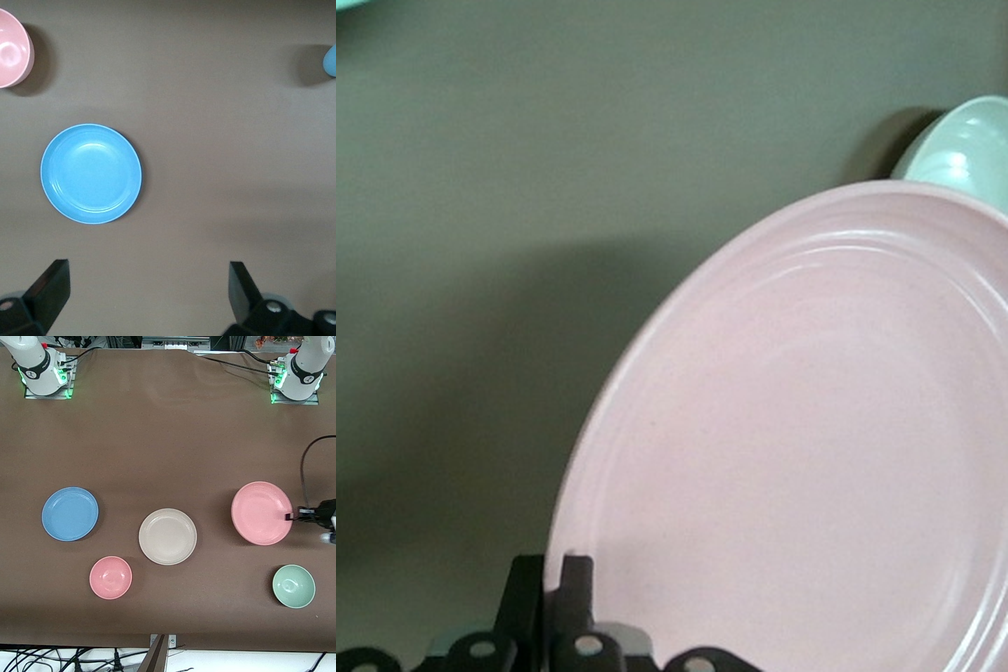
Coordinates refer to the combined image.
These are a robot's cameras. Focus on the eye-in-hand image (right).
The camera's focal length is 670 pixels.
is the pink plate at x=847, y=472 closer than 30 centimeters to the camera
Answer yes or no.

Yes

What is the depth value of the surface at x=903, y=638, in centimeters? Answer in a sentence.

The estimated depth of the surface at x=903, y=638 from the camera is 21.7 centimeters.

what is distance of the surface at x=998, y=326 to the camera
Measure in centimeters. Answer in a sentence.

Looking through the camera, the surface at x=998, y=326 is about 20.0 centimeters away.

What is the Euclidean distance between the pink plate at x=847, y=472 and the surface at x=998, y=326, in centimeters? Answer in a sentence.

The distance of the pink plate at x=847, y=472 from the surface at x=998, y=326 is about 5.9 centimeters.

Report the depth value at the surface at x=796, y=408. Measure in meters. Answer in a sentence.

The camera sees the surface at x=796, y=408 at a depth of 0.185 meters.

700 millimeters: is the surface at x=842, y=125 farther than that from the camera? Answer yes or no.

No

